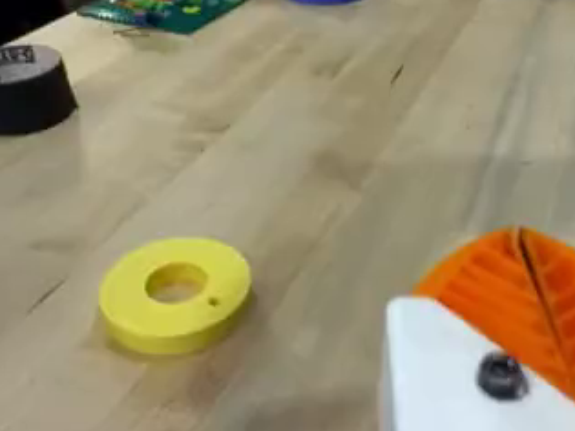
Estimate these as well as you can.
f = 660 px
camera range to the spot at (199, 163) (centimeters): 55.3
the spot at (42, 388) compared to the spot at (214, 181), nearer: spot at (42, 388)
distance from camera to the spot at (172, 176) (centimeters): 53.9
